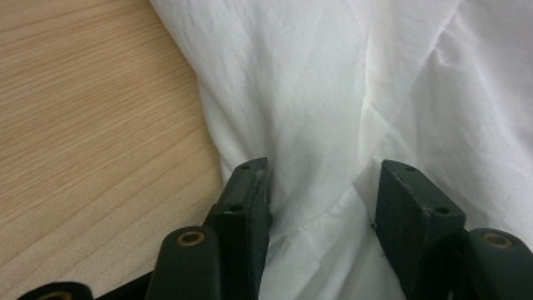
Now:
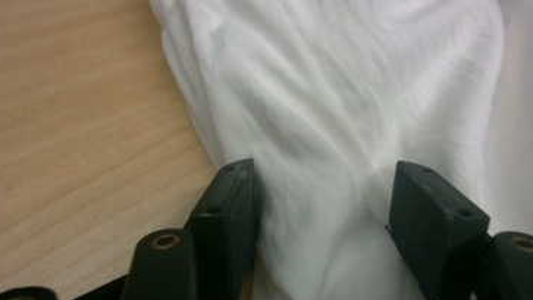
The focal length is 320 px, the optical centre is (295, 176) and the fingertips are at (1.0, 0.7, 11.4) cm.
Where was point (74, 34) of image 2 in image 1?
[87, 32]
